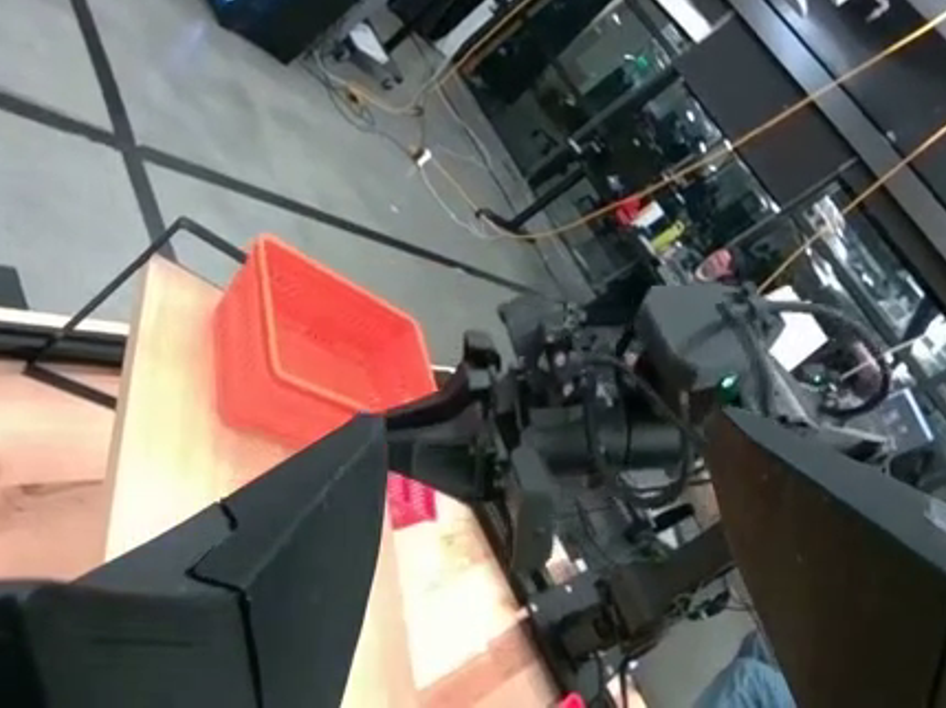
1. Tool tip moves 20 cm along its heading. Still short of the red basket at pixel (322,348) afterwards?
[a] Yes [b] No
[a] Yes
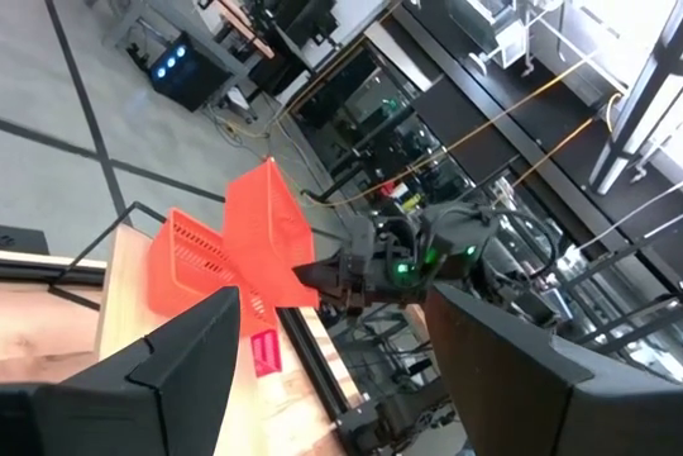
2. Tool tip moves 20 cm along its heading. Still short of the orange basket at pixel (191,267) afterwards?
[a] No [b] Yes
[b] Yes
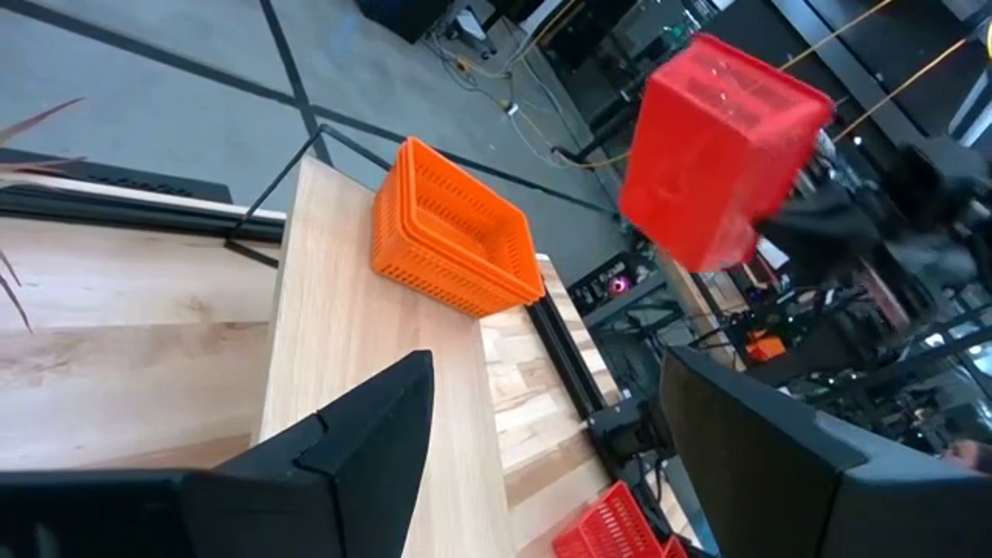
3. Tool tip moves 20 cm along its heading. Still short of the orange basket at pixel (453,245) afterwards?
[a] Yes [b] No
[a] Yes
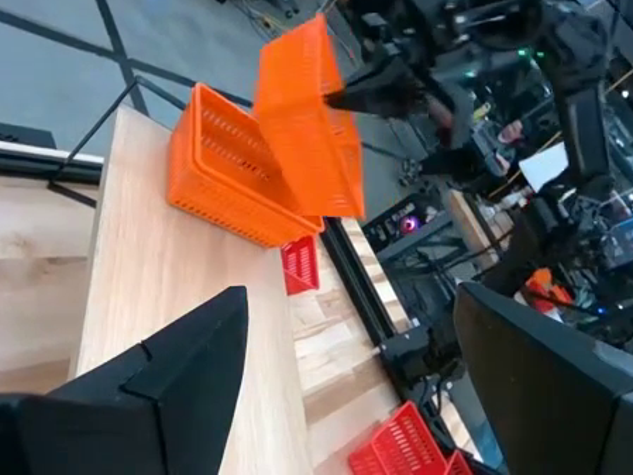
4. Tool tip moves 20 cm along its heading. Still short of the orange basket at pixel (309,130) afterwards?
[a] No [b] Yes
[b] Yes
